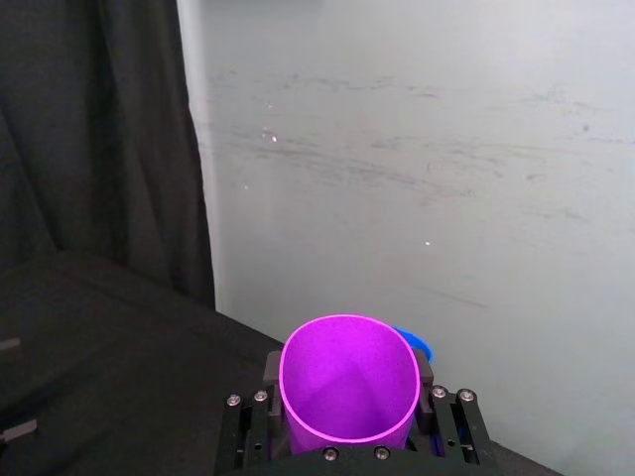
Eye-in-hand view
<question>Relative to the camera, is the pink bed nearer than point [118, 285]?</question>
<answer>This photo doesn't show any pink bed.</answer>
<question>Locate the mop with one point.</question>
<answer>I'd need a view that shows the mop, and this one doesn't.</answer>
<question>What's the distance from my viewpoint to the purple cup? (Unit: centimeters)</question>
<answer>16.8 centimetres.</answer>
